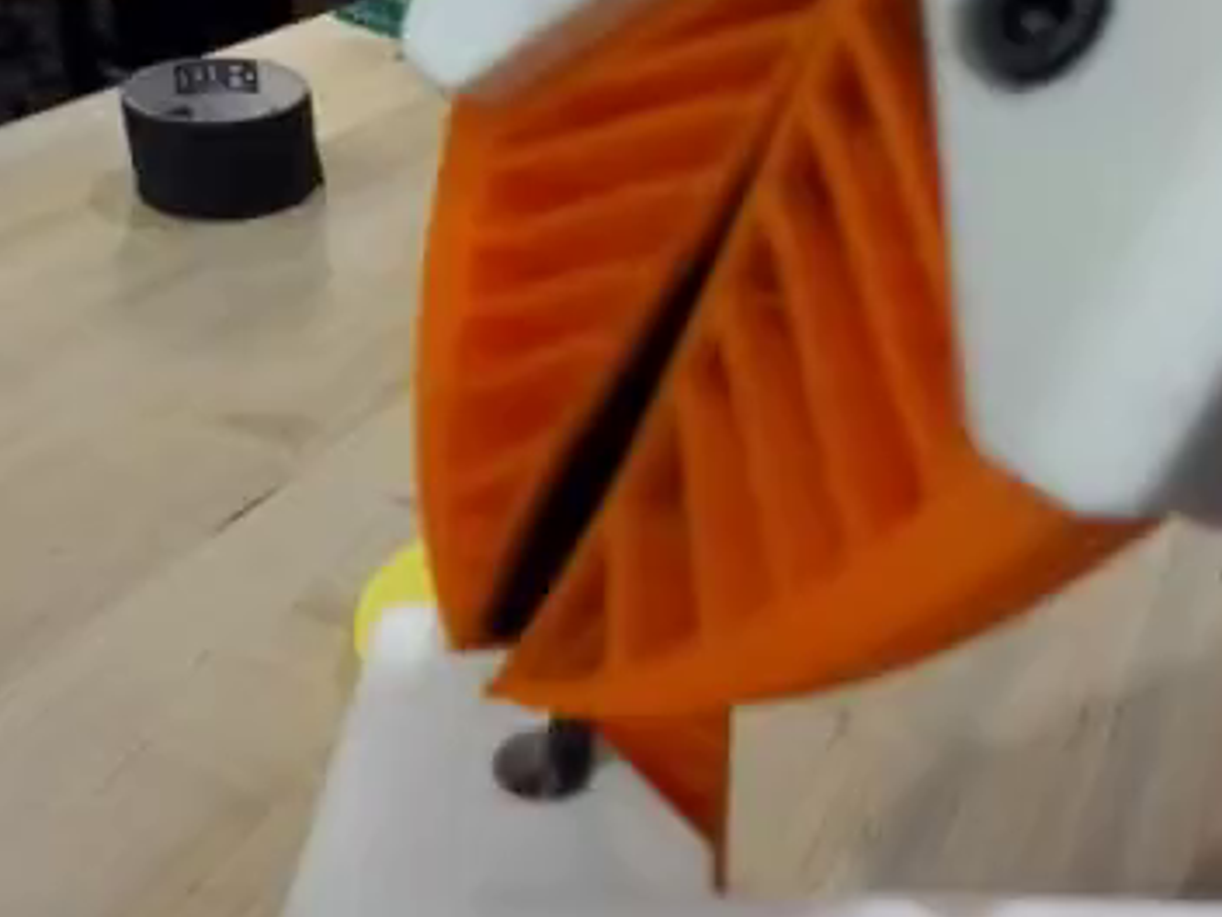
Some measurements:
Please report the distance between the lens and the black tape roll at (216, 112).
22.6 inches
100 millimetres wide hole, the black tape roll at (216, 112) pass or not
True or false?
True
